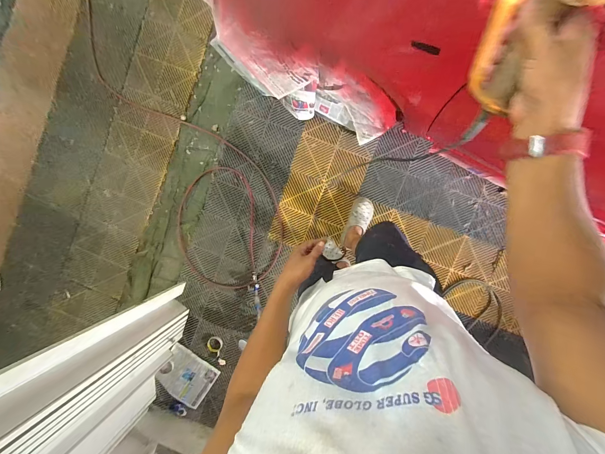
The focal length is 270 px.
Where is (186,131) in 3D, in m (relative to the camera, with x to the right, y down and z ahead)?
(-0.656, -0.539, 1.524)

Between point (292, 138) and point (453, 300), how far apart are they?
1.23 metres

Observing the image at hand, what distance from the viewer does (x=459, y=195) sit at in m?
1.40

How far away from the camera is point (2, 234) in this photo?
182.1cm

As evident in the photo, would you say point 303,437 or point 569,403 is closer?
point 303,437

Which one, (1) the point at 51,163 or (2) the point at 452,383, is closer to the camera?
(2) the point at 452,383

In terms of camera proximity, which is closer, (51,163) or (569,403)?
(569,403)

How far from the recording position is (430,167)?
1.41 m

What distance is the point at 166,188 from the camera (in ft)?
5.08

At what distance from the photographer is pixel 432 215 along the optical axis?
1.43 m

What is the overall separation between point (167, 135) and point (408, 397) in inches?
66.52

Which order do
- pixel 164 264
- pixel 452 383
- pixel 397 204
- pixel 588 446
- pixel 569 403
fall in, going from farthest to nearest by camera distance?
pixel 164 264
pixel 397 204
pixel 569 403
pixel 452 383
pixel 588 446

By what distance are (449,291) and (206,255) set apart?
4.434ft

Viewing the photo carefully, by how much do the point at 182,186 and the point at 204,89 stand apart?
0.55m

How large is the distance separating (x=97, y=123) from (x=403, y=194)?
5.827 feet

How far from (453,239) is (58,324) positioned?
2363mm

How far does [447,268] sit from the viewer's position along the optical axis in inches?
57.35

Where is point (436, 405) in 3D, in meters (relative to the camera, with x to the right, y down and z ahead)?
(0.113, 0.150, 0.228)

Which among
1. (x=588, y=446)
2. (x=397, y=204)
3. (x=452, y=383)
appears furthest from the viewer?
(x=397, y=204)

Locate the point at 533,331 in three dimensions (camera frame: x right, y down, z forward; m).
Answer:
(0.283, 0.128, 0.331)

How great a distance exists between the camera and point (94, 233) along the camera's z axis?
160.9cm

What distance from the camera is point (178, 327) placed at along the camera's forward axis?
140.9cm

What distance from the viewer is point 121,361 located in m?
1.00
